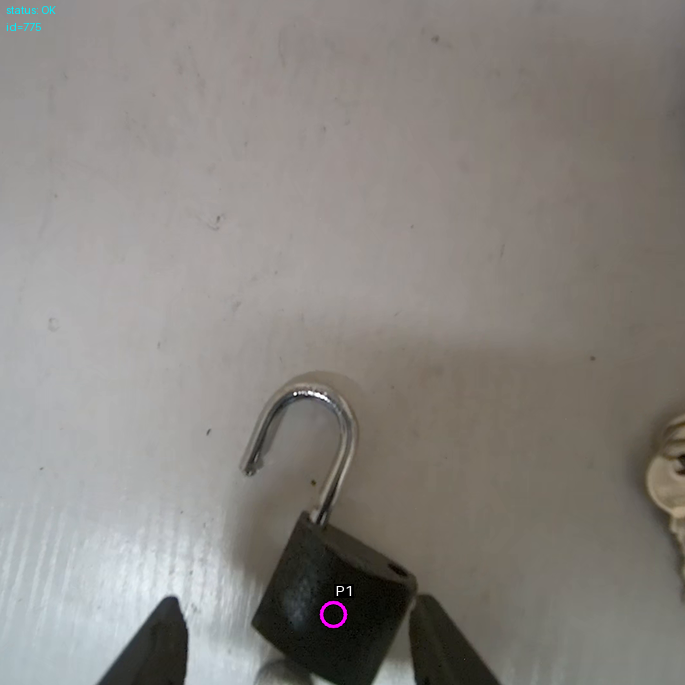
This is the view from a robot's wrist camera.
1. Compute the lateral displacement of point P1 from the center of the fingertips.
Relative to the jaws, the side-to-side position of point P1 is 0.009 meters right.
